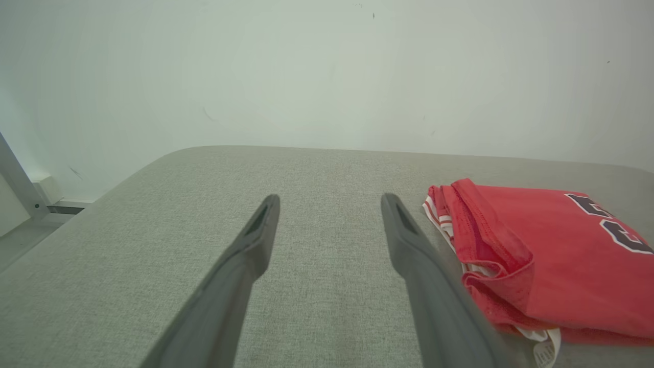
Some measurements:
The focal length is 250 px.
### How far apart, point to point, are the white tag at (543, 349) and the surface at (136, 145)? No need to be exact.
35 inches

### Depth estimate for the white tag at (543, 349), please. No need to be exact.
7 inches

### What's the z-distance of the surface at (259, 300) from the camera? No need to be exact.
8 inches

### what is distance of the surface at (53, 226) to the camera
No need to be exact.
27 inches

### Under 11 inches from the camera, the surface at (136, 145)? Write 1 for yes and 0 for no.
0

